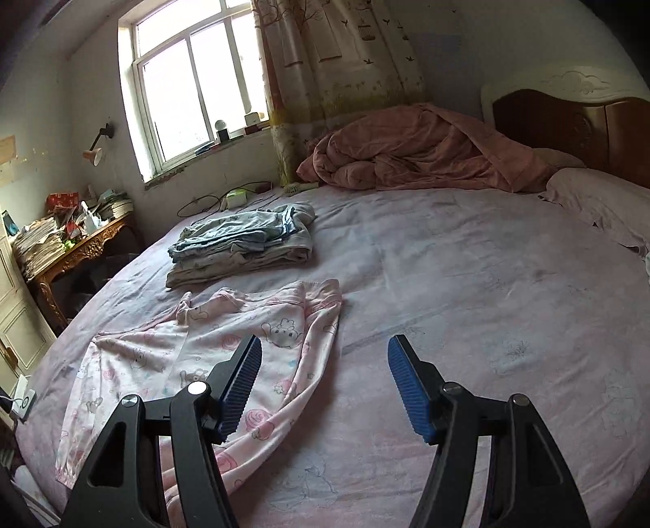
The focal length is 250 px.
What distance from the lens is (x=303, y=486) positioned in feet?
0.447

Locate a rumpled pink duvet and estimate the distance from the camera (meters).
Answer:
[414,150], 0.795 meters

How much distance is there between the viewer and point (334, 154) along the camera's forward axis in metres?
0.874

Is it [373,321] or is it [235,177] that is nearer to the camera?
[373,321]

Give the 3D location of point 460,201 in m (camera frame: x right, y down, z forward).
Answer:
(0.352, -0.188, 0.562)

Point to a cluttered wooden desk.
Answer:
[76, 247]

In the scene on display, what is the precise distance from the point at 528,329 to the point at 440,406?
22.6cm

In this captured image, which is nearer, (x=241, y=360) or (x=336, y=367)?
(x=241, y=360)

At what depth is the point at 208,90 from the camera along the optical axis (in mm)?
1134

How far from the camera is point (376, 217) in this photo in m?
0.592

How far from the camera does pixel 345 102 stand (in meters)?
1.069

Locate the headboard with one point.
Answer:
(568,125)

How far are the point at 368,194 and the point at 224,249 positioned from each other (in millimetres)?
500

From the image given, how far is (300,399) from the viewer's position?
204 millimetres

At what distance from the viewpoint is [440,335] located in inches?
9.53

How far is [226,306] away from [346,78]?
124.9 centimetres

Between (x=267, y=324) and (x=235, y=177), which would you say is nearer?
(x=267, y=324)

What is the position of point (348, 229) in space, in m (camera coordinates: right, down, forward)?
(0.054, -0.101, 0.564)

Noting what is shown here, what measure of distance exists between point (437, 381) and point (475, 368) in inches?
6.26

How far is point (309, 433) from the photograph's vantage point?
18.2 centimetres
